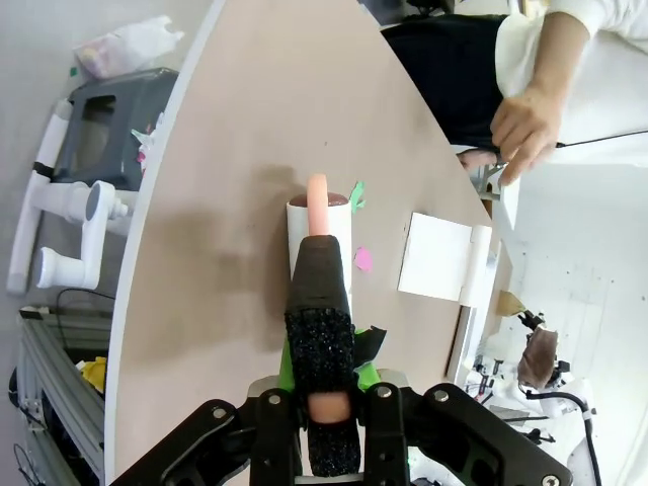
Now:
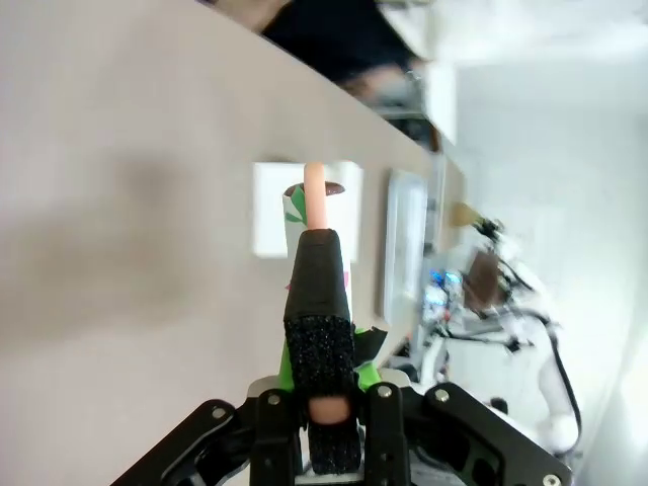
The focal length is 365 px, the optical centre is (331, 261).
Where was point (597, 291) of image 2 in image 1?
[624, 391]
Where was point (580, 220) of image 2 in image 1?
[616, 320]
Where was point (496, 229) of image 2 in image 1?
[539, 322]
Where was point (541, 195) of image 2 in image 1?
[582, 293]
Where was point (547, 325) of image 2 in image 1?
[584, 410]
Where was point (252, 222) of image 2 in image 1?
[400, 266]
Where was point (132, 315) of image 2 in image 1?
hidden
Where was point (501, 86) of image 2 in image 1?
[557, 182]
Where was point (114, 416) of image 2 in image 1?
hidden
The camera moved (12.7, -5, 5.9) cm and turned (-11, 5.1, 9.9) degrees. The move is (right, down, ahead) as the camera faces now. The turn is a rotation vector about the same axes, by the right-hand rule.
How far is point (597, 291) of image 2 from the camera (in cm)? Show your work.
In image 1: (624, 391)
Lens distortion: too large to triangulate
Depth by eye ~ 329.9 cm
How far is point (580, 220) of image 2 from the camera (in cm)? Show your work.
In image 1: (616, 320)
Lens distortion: too large to triangulate
Depth by eye ~ 335.4 cm
